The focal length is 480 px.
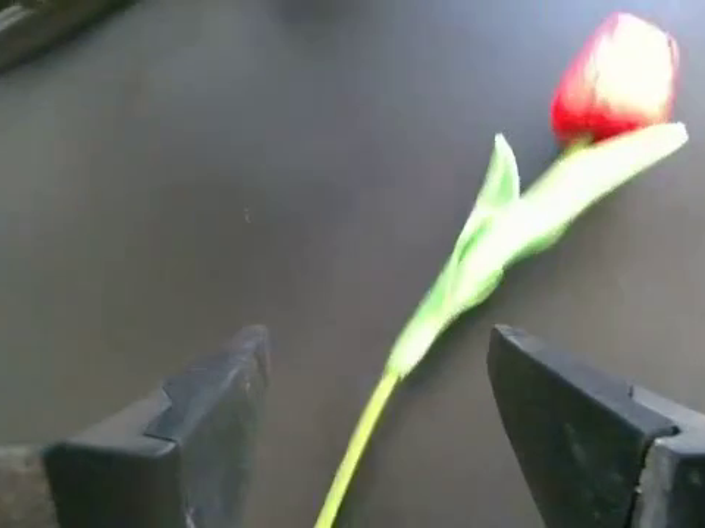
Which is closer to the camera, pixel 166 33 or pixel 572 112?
pixel 572 112

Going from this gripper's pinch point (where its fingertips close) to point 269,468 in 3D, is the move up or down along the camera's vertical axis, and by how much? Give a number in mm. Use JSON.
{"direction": "down", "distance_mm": 44}

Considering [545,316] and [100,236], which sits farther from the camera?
[100,236]

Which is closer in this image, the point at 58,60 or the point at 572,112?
the point at 572,112

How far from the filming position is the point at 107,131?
248 millimetres

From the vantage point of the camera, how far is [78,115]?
263mm

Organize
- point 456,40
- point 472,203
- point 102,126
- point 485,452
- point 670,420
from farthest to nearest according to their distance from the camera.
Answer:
point 102,126, point 456,40, point 472,203, point 485,452, point 670,420

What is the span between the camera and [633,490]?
0.205 feet

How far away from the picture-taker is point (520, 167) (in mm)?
170

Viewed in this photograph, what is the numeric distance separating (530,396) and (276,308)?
10.3 cm

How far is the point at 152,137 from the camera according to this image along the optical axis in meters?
0.237

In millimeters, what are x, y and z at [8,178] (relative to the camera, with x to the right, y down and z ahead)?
(-187, -47, 254)

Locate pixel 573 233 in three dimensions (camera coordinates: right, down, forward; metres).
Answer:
(0.071, -0.010, 0.153)

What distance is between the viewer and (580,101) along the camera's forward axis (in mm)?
143

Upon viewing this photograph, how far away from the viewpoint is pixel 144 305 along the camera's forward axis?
0.187 meters

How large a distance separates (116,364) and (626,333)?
0.568ft

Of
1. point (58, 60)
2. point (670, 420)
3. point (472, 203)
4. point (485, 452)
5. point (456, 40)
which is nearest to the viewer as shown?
point (670, 420)

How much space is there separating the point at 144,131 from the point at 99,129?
3.2 centimetres

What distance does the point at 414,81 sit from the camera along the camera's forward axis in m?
0.205

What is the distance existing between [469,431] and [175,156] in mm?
178

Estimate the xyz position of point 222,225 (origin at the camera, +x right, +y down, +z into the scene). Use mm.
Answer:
(-54, -16, 196)

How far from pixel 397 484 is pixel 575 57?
17.1 centimetres

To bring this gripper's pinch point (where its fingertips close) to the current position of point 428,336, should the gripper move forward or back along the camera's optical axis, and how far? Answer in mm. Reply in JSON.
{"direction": "forward", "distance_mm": 26}

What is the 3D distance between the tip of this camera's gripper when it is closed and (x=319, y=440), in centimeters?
5.3

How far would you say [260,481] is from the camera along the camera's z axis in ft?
0.469

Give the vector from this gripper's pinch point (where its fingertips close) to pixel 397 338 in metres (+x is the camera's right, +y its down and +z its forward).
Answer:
(0.005, 0.005, 0.044)

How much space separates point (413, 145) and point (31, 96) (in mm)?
248
